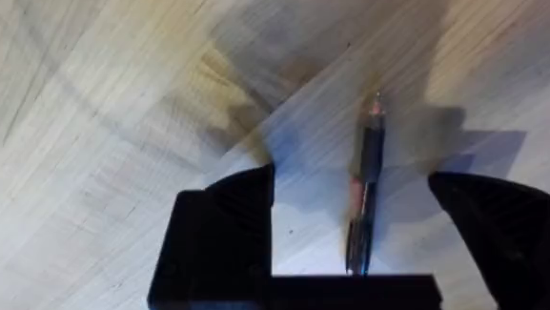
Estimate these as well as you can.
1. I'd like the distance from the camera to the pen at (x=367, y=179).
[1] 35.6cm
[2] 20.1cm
[2] 20.1cm
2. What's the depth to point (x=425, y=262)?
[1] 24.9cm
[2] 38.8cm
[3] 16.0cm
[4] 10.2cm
[1] 24.9cm
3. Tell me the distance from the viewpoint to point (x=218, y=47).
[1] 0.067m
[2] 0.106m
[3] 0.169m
[3] 0.169m
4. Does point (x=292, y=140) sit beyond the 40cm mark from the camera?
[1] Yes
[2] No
[2] No
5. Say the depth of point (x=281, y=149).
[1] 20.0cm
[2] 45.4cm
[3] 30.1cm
[1] 20.0cm
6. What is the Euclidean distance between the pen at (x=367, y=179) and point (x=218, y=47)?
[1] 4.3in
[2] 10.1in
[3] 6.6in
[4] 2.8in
[1] 4.3in
